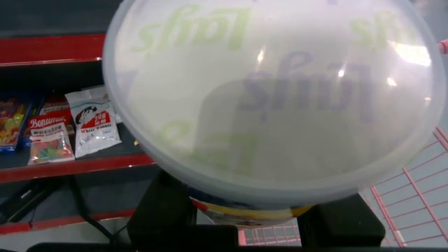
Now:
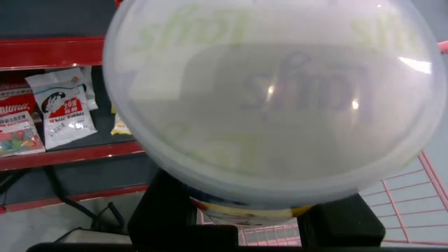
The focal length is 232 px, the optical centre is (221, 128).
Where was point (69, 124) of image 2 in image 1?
[98, 135]
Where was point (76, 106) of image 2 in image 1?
[105, 119]
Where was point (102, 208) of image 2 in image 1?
[120, 228]
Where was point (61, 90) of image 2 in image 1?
[93, 105]
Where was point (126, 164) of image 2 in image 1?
[146, 183]
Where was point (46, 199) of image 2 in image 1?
[70, 218]
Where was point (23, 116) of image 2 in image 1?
[59, 127]
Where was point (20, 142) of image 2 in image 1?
[54, 150]
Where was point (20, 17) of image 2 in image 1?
[70, 21]
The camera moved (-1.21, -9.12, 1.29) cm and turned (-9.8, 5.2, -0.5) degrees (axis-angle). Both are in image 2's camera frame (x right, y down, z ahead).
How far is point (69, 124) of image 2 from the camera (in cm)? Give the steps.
Match in image 1: (98, 135)
Lens distortion: small
With the camera's turn undone = (98, 135) rotated by (9.8, -5.2, 0.5) degrees = (68, 93)
Parallax in y = 93 - 124 = -31 px
Pixels from centre = 93 - 128 = -35 px
Depth = (focal length × move down - pixels from centre × move ahead) / parallax = (232 × (-9.12) - (-35) × 1.29) / (-31) = (-2115.84 - (-45.15)) / (-31) = -2070.69 / (-31) = 66.8 cm
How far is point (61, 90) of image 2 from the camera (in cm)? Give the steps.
Match in image 1: (93, 105)
Lens distortion: small
With the camera's turn undone = (93, 105) rotated by (9.8, -5.2, 0.5) degrees = (59, 60)
Parallax in y = 60 - 90 = -30 px
Pixels from centre = 60 - 128 = -68 px
Depth = (focal length × move down - pixels from centre × move ahead) / parallax = (232 × (-9.12) - (-68) × 1.29) / (-30) = (-2115.84 - (-87.72)) / (-30) = -2028.12 / (-30) = 67.6 cm
